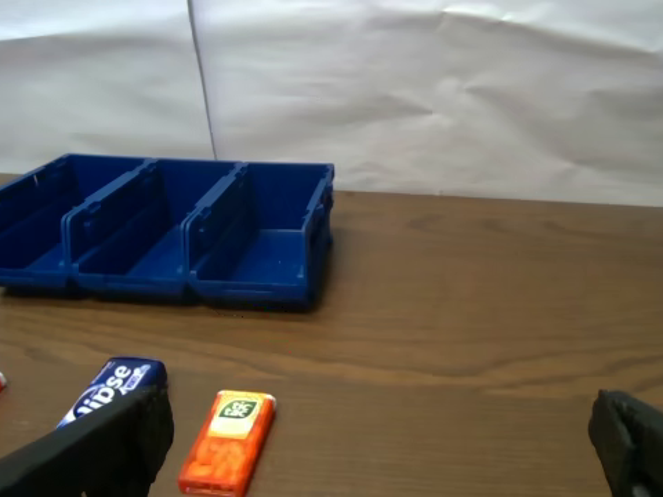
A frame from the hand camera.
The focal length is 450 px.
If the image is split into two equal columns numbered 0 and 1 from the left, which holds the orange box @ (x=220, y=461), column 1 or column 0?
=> column 0
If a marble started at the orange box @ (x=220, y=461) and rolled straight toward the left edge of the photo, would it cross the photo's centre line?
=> no
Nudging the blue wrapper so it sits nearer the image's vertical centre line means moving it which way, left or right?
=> right
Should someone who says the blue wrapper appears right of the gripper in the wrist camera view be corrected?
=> yes
